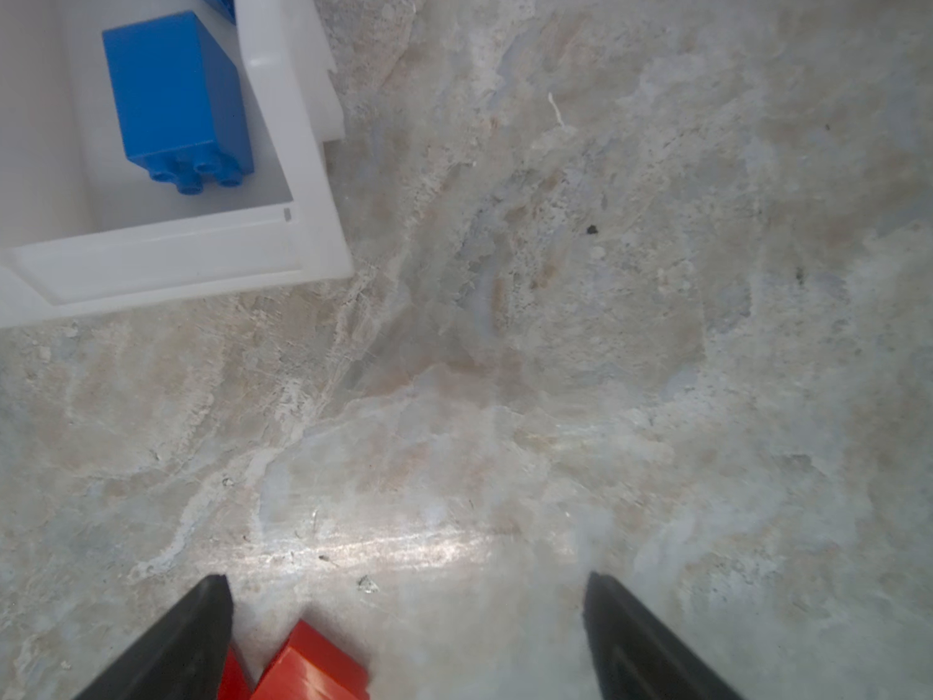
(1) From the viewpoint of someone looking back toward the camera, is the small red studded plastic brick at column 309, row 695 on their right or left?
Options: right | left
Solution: right
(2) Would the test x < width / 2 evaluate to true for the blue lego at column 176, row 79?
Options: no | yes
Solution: yes
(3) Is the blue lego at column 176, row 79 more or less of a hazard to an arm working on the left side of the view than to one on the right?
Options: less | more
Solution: more
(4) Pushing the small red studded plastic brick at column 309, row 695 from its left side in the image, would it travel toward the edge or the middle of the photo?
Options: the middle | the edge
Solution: the middle
